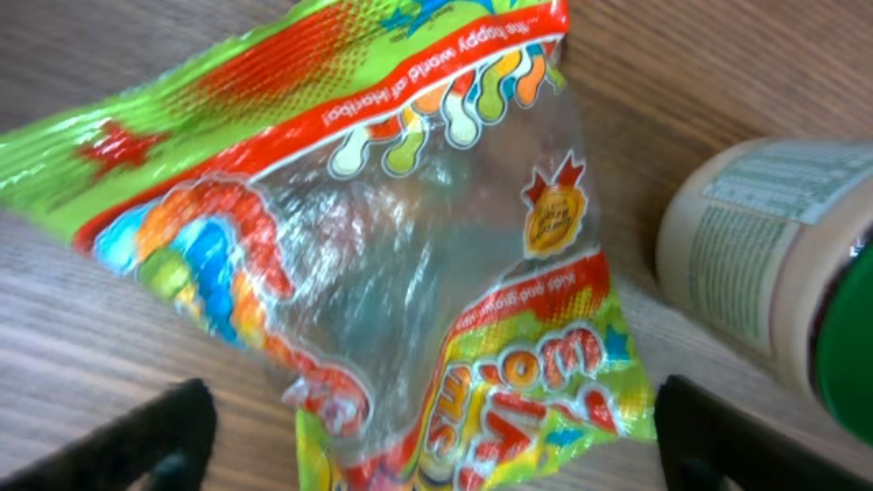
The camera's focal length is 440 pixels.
jaw tips to the Haribo bag at (332, 186) forward along the gripper's axis (cm): 2.5
offset from gripper axis to the Haribo bag at (332, 186) (cm): left: 2.3, up: 4.0
